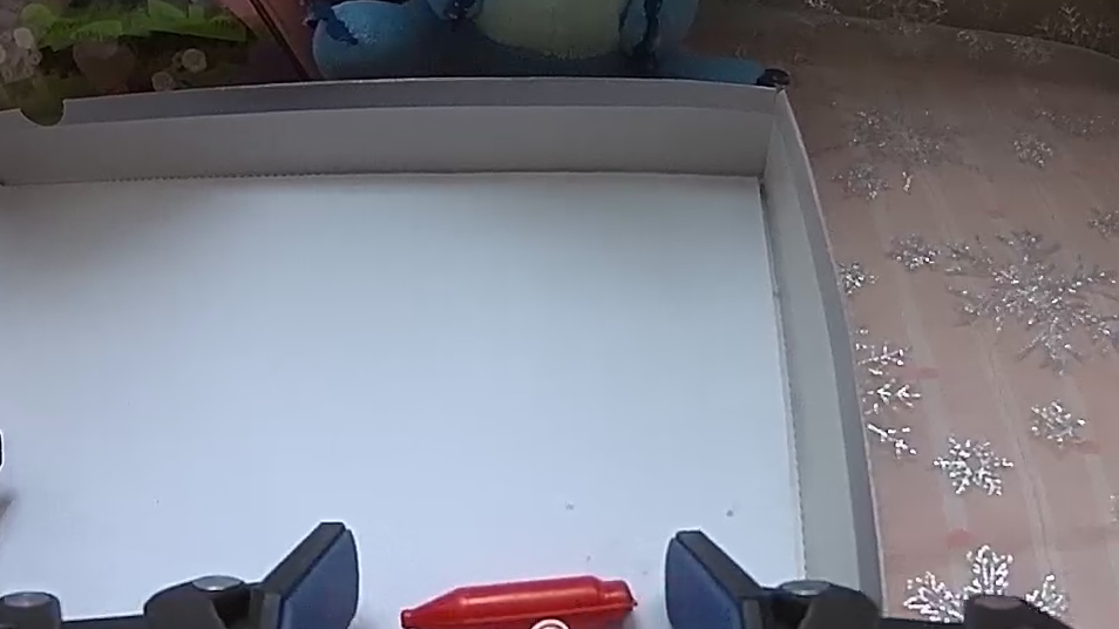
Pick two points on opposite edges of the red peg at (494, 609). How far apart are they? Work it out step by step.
Actual size ≈ 4.7 cm
Endpoints: (400, 615), (634, 602)
Size in pixels = sqrt((634 - 400)^2 + (615 - 602)^2) = 234 px
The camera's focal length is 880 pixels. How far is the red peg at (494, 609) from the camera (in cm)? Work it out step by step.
Depth = focal length * actual size / size in pixels = 880 * 4.7 / 234 = 17.7 cm
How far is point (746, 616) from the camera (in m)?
0.100
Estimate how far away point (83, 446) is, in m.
0.213
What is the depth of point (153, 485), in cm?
20.4
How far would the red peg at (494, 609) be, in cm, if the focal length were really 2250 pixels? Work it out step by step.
Depth = focal length * actual size / size in pixels = 2250 * 4.7 / 234 = 45.2 cm
